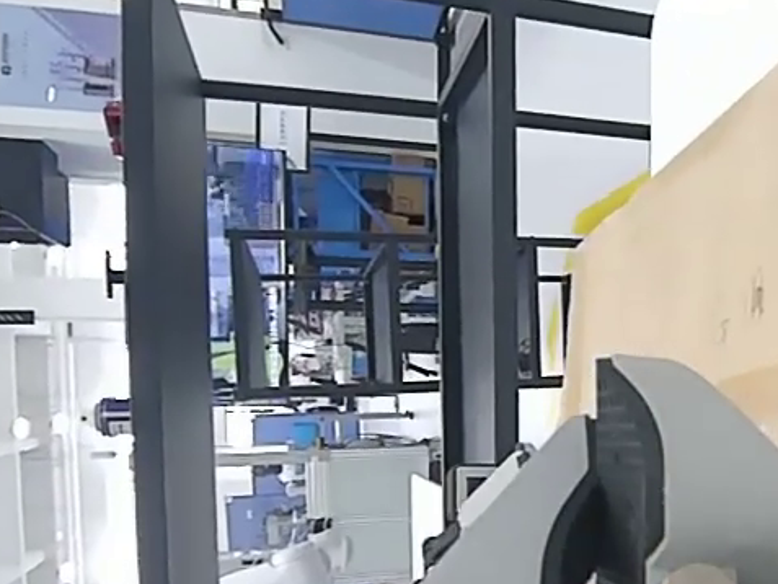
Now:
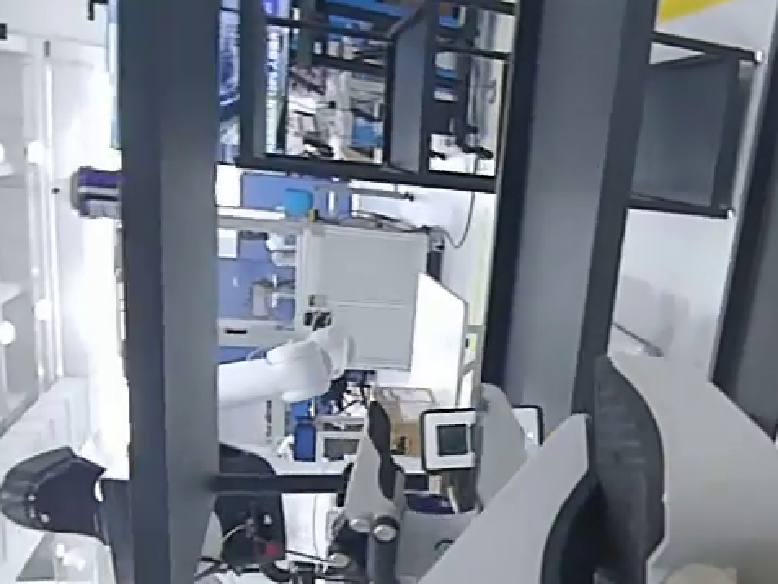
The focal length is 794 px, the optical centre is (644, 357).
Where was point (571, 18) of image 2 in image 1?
[471, 241]
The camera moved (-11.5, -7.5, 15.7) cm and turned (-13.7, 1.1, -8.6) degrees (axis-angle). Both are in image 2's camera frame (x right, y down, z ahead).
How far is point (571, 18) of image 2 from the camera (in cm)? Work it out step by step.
Same point in image 1: (471, 241)
Lens distortion: small
Corrected for the turn = (471, 241) rotated by (13.7, -1.1, 8.6) degrees = (478, 7)
Disparity in x = 478 - 571 = -93 px
Pixels from centre = 478 - 644 = -166 px
Depth = (focal length * move right - pixels from centre * move ahead) / disparity = (794 * (-11.5) - (-166) * 15.7) / (-93) = (-9131 - (-2606.2)) / (-93) = -6524.8 / (-93) = 70.2 cm
